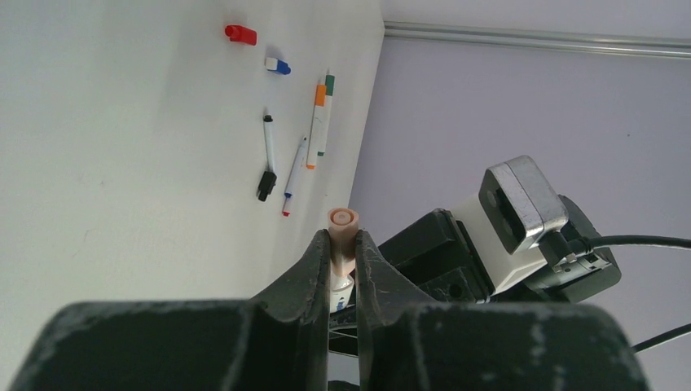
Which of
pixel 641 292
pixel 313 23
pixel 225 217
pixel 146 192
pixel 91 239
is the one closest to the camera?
pixel 91 239

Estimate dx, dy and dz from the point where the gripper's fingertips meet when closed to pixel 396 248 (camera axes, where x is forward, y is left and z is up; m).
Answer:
(0.067, -0.032, -0.014)

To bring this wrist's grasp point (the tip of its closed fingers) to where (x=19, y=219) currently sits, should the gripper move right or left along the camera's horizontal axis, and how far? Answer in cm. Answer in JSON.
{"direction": "left", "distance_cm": 16.1}

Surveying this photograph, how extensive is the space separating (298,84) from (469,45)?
0.565 m

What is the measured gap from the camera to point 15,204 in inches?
6.63

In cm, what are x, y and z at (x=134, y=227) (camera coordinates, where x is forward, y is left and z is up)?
(23.9, 14.6, -2.1)

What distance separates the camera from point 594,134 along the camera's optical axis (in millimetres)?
748

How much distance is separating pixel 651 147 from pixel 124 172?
3.039ft

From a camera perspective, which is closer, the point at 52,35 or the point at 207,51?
the point at 52,35

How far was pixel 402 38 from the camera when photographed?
2.820 ft

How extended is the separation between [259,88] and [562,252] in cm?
30.3

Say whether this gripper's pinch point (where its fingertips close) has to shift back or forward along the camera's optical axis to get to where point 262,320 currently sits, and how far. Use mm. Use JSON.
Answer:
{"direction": "back", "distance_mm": 108}

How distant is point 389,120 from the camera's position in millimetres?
851

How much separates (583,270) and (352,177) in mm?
588

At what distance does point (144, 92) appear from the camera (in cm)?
22.6

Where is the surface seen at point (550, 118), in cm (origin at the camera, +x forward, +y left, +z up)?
(77.0, -45.0, 17.4)

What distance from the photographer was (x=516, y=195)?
0.174 metres

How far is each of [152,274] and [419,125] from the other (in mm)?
693

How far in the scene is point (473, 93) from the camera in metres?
0.812

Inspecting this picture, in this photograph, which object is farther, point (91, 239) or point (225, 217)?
point (225, 217)

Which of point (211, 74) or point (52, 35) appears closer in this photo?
point (52, 35)

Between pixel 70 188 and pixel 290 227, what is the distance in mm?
323

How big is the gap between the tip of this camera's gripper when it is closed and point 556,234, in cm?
10.6

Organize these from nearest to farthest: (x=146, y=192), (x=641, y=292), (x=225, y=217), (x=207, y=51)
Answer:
(x=146, y=192) < (x=207, y=51) < (x=225, y=217) < (x=641, y=292)

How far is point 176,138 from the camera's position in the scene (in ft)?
0.856

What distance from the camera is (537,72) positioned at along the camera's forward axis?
2.574 ft

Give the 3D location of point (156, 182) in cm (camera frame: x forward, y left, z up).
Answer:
(25.0, 13.7, 1.1)
